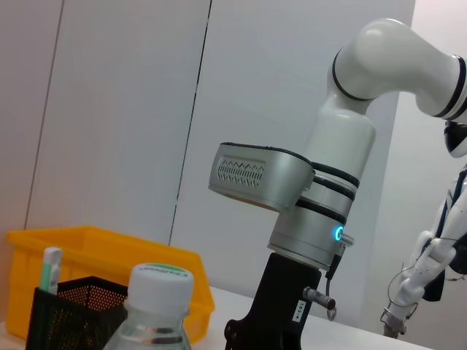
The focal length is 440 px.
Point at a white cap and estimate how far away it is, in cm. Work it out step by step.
Location: (159, 288)
Opposite edges: (129, 283), (191, 294)
Apparent size = √((191 − 129)² + (294 − 283)²) = 63 px
Real size ≈ 3.1 cm
Distance = focal length × real size ÷ apparent size = 440 × 3.1 ÷ 63 = 21.7 cm
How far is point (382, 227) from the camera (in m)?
2.43
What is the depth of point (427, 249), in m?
1.75
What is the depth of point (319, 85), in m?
0.87
